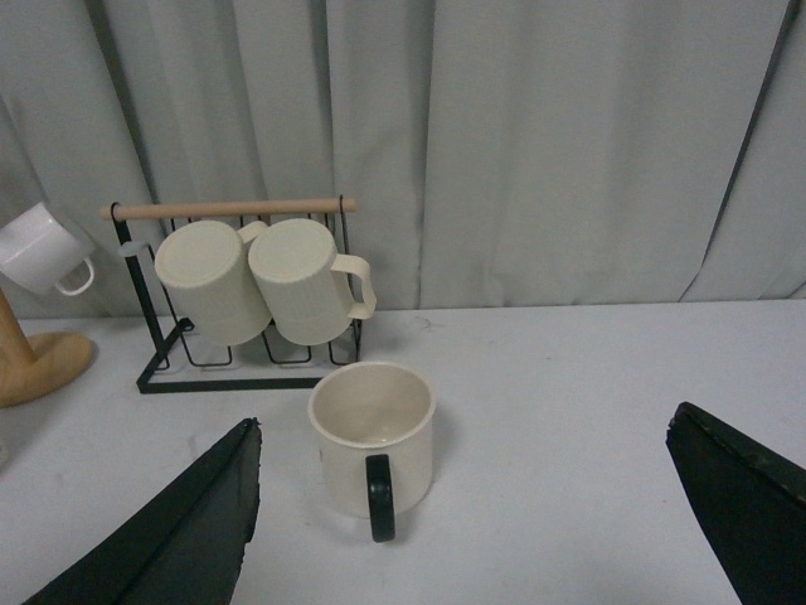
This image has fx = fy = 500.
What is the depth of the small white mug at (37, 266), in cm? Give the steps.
Real size ≈ 6.8 cm
Edge pixels: (22, 286), (67, 230)
Size in pixels = √((67 − 22)² + (286 − 230)²) = 72 px
Distance = focal length × real size ÷ size in pixels = 500 × 6.8 ÷ 72 = 47.2 cm
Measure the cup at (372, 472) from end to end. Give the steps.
Real size ≈ 13.1 cm
Edge pixels: (372, 362), (372, 533)
Size in pixels = 533 − 362 = 171 px
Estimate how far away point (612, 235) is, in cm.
57.9
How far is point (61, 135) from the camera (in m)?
0.485
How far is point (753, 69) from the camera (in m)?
0.466
